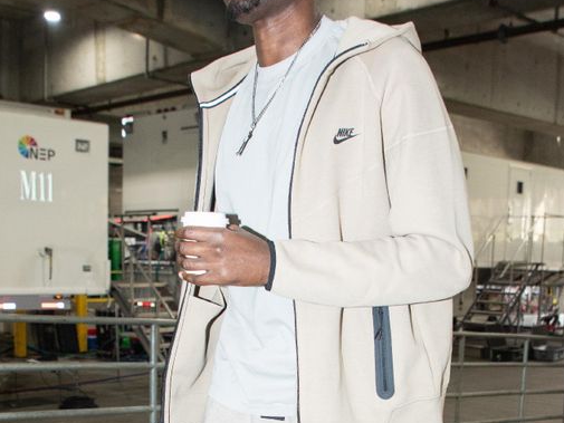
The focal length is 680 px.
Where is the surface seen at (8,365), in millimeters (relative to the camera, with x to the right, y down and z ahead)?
(-1578, 889, 3931)

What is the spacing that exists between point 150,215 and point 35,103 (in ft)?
22.3

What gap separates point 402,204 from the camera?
1180mm

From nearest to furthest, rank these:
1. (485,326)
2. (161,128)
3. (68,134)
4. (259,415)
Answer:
(259,415) → (68,134) → (161,128) → (485,326)

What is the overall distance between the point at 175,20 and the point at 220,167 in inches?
308

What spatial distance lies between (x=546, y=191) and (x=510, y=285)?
11.3 feet

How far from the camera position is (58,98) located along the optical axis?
1501 centimetres

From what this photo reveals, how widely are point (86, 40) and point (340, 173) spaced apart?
13.5m

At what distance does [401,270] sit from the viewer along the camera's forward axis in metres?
1.11

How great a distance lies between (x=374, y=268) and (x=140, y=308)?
876cm

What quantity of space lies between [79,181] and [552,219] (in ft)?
38.0

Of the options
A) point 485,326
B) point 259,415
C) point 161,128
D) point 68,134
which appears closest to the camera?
point 259,415

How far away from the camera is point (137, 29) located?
9.15 m

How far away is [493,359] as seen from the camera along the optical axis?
12.6 metres

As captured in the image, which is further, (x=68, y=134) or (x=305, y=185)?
(x=68, y=134)

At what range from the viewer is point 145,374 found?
10.0 m

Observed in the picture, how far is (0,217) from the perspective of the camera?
7.71 metres

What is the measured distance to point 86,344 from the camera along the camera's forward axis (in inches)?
432

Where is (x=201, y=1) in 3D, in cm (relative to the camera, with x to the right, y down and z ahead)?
(-109, -285, 922)

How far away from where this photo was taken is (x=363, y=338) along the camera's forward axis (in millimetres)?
1216

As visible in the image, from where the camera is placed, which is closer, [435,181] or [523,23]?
[435,181]

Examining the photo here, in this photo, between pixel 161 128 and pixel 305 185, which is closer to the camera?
pixel 305 185

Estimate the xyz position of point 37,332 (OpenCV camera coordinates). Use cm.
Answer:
(-392, 193, 1092)
